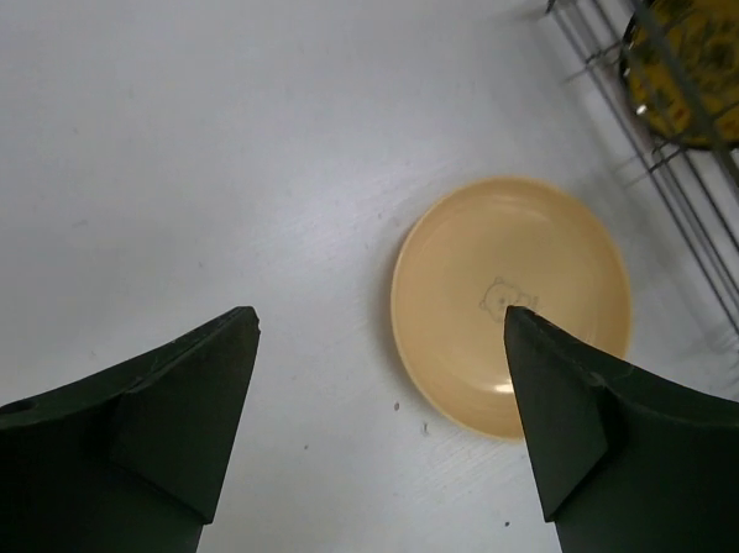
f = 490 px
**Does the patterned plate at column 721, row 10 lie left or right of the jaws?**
Right.

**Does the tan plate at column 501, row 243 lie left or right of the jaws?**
Right.

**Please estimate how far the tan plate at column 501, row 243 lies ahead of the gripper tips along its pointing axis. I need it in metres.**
Approximately 0.175 m.

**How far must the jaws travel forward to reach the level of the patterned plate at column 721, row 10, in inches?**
Approximately 12.0 in.

